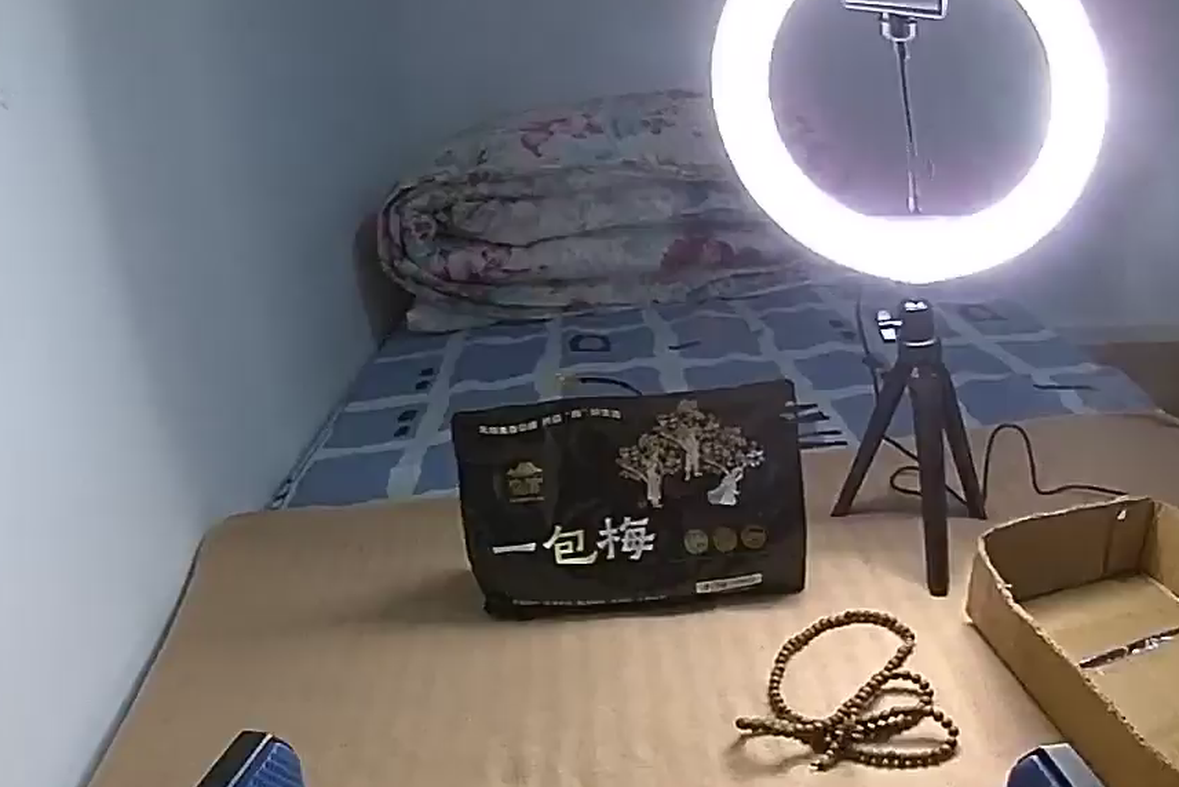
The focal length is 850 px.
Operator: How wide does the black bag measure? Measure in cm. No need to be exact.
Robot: About 14 centimetres.
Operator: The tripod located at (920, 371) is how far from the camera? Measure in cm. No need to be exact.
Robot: About 57 centimetres.
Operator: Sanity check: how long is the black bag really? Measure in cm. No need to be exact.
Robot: About 23 centimetres.
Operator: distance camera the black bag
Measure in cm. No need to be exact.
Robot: About 58 centimetres.
